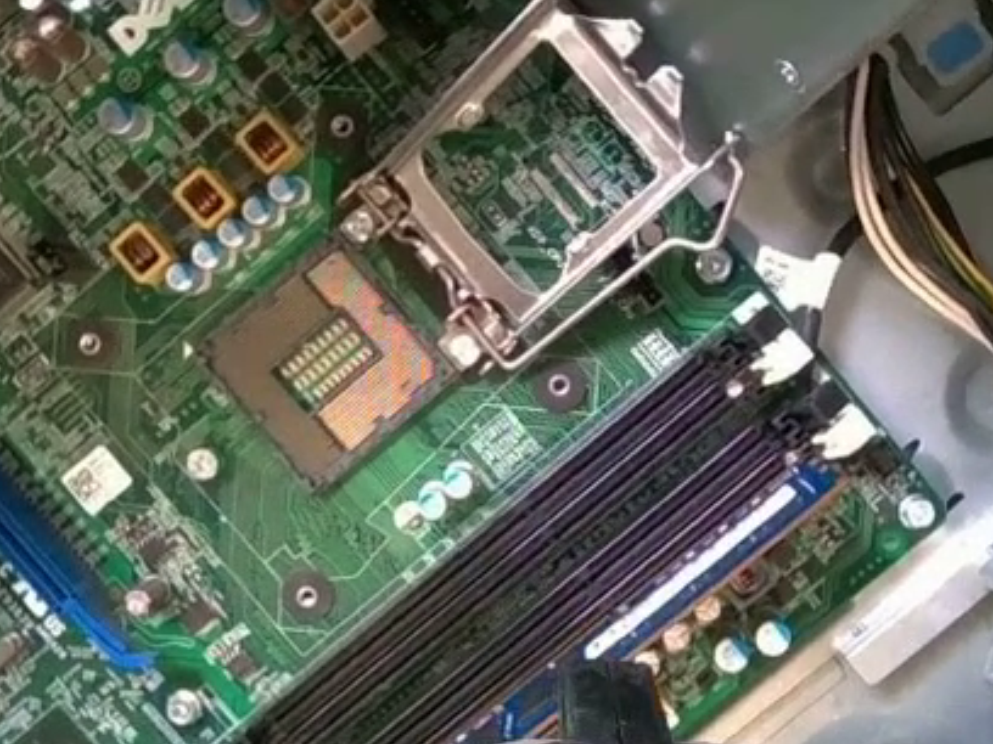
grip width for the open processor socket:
3.8 centimetres
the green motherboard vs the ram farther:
the green motherboard
